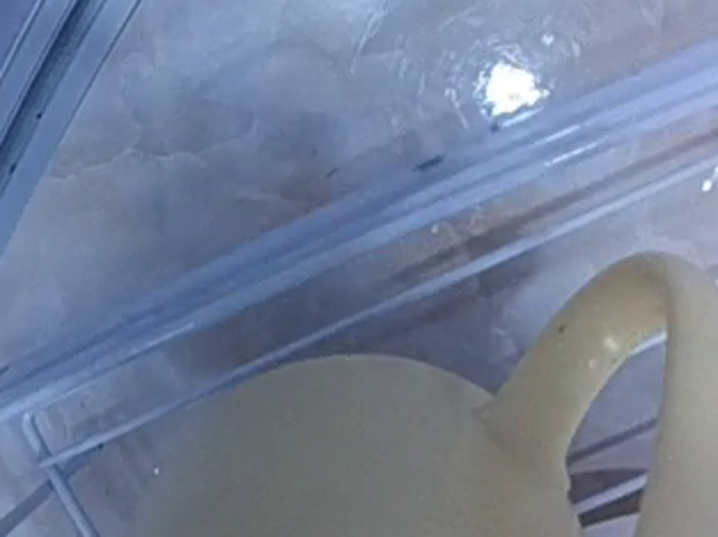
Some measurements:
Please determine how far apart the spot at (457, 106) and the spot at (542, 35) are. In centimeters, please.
2.6 centimeters
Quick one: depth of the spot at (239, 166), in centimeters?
18.7 centimeters
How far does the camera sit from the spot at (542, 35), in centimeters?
17.9 centimeters
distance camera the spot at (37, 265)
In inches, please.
7.6 inches
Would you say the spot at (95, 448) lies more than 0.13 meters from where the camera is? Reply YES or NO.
YES
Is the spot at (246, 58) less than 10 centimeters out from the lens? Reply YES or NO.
NO
